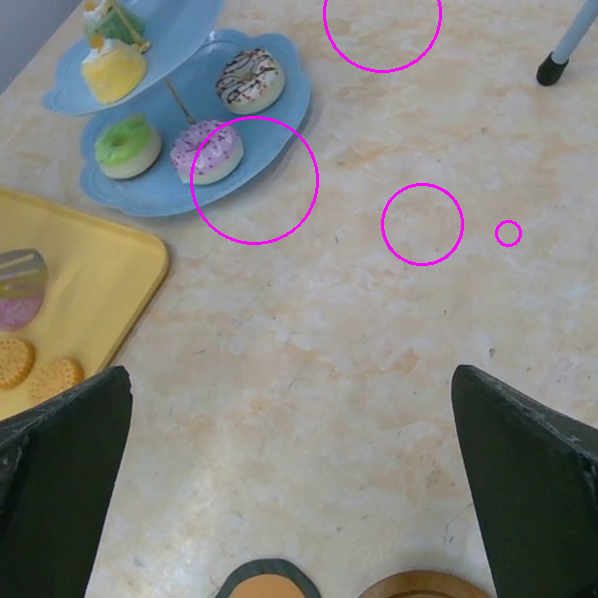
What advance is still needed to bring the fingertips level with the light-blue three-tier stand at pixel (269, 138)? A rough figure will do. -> 37 centimeters
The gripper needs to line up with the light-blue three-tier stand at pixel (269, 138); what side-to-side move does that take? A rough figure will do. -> 3 centimeters left
